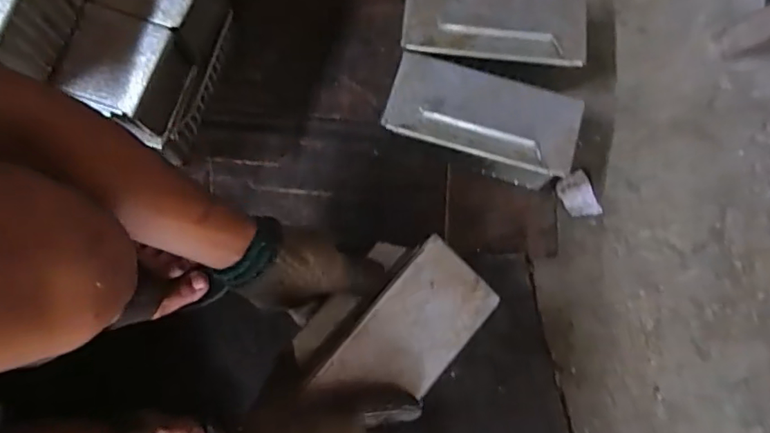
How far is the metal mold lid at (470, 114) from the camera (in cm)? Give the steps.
Opposite edges: (390, 90), (577, 144)
Real size ≈ 21.0 cm
Size in pixels = √((577 − 390)² + (144 − 90)²) = 195 px
Focal length ≈ 530 px
Depth = focal length × real size / size in pixels = 530 × 21.0 / 195 = 57.1 cm
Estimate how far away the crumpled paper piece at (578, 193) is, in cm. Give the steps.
Opposite edges: (574, 171), (594, 217)
Real size ≈ 6.1 cm
Size in pixels = √((594 − 574)² + (217 − 171)²) = 50 px
Depth = focal length × real size / size in pixels = 530 × 6.1 / 50 = 64.7 cm
